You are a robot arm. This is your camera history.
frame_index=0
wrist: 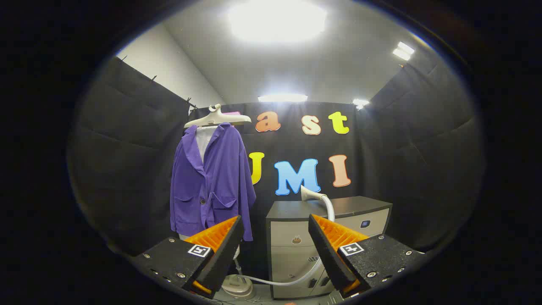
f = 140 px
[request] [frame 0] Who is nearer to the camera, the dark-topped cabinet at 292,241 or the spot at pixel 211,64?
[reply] That would be the dark-topped cabinet at 292,241.
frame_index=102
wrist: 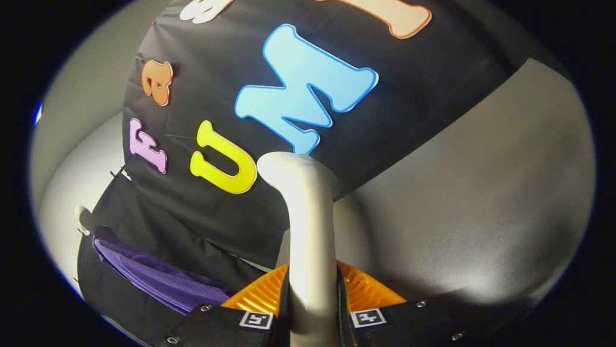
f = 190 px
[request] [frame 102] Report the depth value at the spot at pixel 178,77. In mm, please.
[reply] About 495 mm from the camera.
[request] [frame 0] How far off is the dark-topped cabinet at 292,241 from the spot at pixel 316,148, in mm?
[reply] About 879 mm apart.
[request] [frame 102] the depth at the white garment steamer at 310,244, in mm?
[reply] Approximately 117 mm.
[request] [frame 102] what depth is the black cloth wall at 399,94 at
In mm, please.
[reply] 372 mm or so.
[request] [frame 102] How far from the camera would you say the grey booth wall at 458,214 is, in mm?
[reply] 106 mm or so.
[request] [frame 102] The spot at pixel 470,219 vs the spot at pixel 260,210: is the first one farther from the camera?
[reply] no
